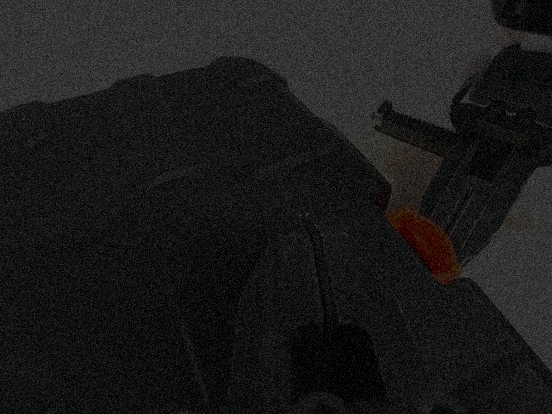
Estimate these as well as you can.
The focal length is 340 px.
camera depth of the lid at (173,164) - 12.8 cm
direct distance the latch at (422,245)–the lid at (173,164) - 9.1 cm
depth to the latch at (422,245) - 10.7 cm
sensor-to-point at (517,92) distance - 12.1 cm
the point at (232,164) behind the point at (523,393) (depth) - 4.3 cm
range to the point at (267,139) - 13.7 cm
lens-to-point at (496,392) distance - 8.5 cm
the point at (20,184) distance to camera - 12.6 cm
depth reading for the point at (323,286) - 6.5 cm
